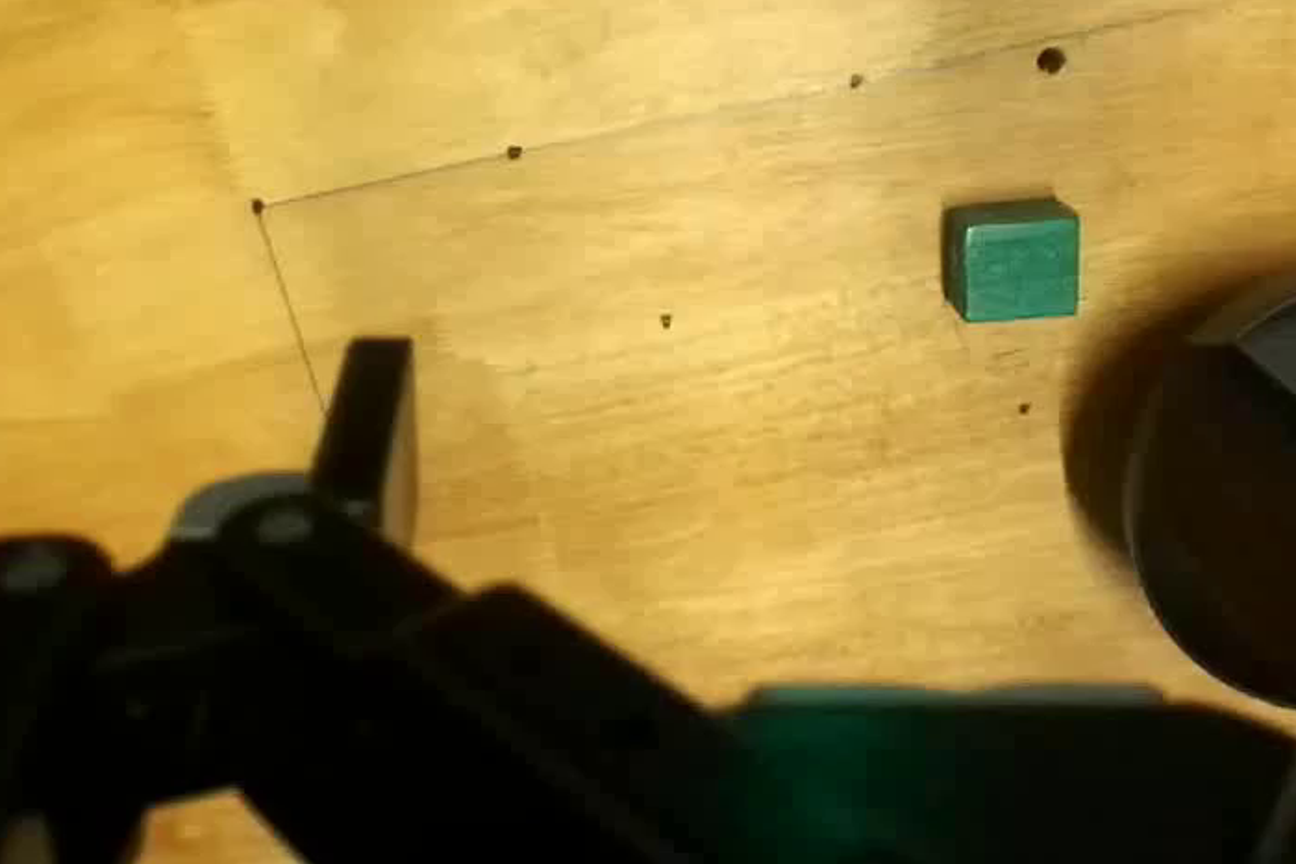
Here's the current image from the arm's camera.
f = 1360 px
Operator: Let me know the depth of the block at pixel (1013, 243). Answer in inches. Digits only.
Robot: 18.9
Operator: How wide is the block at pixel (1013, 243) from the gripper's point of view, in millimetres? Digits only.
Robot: 46
